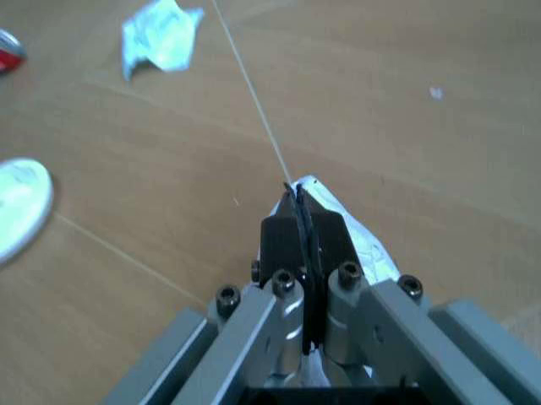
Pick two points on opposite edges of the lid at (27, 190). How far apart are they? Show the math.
Actual span ≈ 7.6 cm
Edges: (27, 159), (27, 245)
Span in pixels = 245 − 159 = 86 px
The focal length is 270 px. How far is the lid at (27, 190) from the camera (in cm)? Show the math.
Distance = focal length × actual span ÷ span in pixels = 270 × 7.6 ÷ 86 = 23.9 cm
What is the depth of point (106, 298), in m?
0.211
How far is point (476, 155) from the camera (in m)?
0.231
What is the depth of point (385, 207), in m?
0.219
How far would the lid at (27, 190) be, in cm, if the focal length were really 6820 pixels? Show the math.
Distance = focal length × actual span ÷ span in pixels = 6820 × 7.6 ÷ 86 = 602.7 cm
